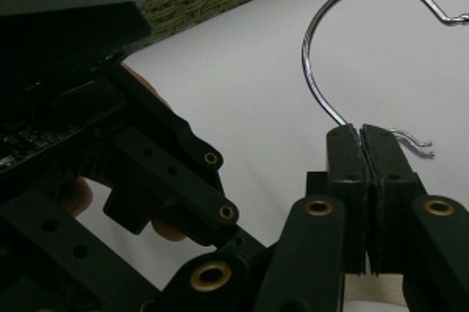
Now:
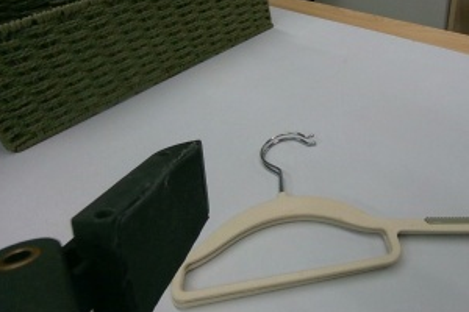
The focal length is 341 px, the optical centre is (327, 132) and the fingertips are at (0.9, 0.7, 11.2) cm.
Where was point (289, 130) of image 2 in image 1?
[399, 126]
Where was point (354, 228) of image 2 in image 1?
out of view
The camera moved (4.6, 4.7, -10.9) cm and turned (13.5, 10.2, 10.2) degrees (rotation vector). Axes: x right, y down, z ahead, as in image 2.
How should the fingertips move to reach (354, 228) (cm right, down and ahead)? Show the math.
Match in image 1: out of view, so can't triangulate
Estimated depth ≈ 25.2 cm
Right of the camera = (x − centre x) × depth / focal length = (354 − 327) × 25.2 / 341 = 2.0 cm
Down from the camera = (y − centre y) × depth / focal length = (228 − 132) × 25.2 / 341 = 7.1 cm
Offset = (right, down, depth) − fingertips = (2.0, 7.1, 25.2) − (0.9, 0.7, 11.2) = (1.1, 6.4, 14.0) cm
Would closing now pinch that exact spot? no
